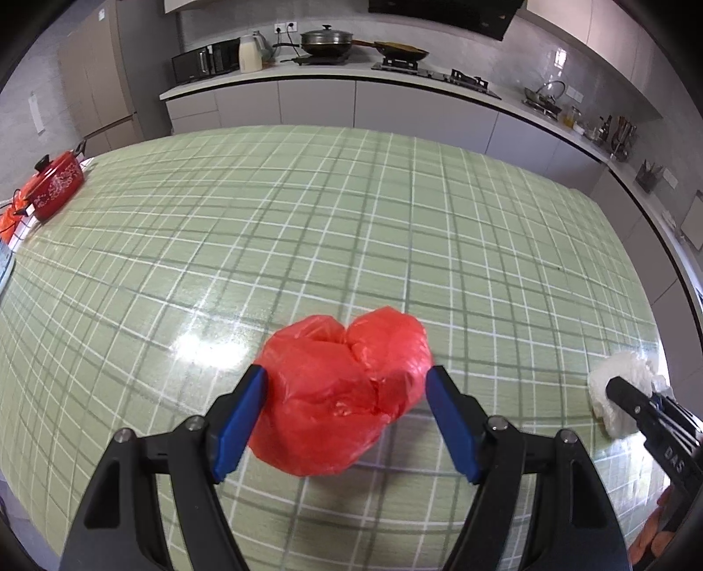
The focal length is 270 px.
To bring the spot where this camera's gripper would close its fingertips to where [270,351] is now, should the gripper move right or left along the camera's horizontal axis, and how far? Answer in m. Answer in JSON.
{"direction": "left", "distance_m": 0.033}

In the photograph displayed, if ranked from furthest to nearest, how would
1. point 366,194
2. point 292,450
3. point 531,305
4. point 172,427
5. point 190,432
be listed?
point 366,194
point 531,305
point 172,427
point 292,450
point 190,432

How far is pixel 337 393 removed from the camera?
10.6 centimetres

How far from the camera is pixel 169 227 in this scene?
23.1 cm

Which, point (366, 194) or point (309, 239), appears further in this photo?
point (366, 194)

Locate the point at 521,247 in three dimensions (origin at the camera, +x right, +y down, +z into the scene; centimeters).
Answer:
(18.6, -5.5, 23.0)

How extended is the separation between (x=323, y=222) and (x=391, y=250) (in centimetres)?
6.7

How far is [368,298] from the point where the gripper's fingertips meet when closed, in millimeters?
73

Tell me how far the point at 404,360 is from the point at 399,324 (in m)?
0.02

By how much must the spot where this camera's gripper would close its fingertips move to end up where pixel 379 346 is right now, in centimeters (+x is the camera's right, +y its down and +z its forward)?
(1.8, -1.3, -0.7)

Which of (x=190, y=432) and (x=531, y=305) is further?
(x=531, y=305)

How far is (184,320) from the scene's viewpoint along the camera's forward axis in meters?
0.17

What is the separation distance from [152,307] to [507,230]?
0.35 m

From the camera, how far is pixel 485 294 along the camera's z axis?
197mm

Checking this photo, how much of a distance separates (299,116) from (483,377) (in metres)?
1.59

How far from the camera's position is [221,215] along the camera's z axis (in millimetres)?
238

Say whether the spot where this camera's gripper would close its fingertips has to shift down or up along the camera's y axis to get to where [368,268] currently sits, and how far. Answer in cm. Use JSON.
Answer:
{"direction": "up", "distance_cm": 5.9}

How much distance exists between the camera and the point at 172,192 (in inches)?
10.48

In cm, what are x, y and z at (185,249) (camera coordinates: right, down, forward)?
(-14.5, -4.6, 21.4)

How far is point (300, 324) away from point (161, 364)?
0.11 meters

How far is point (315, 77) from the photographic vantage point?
1051mm

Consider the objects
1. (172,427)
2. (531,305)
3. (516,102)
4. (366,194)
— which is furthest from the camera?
(516,102)

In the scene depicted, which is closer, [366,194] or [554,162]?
[366,194]

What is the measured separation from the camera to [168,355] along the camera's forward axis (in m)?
0.16

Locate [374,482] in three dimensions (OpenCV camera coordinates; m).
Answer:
(0.018, 0.103, 0.125)

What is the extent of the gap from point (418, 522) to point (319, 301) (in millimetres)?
160

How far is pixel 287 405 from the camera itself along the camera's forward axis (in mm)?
101
